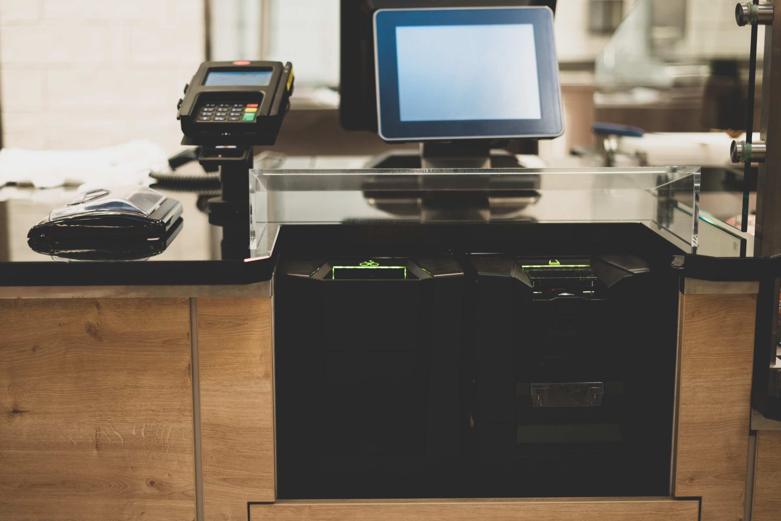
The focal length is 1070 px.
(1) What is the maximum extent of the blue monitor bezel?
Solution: Around 0.27 m long.
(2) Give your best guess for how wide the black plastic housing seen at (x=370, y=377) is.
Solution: The black plastic housing seen at (x=370, y=377): about 0.25 m.
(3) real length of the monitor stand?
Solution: It comes to about 0.26 m.
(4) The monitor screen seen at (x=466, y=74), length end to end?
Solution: I'd put the monitor screen seen at (x=466, y=74) at 0.27 m.
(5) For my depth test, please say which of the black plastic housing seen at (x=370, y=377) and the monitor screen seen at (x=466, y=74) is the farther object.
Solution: Farther: the monitor screen
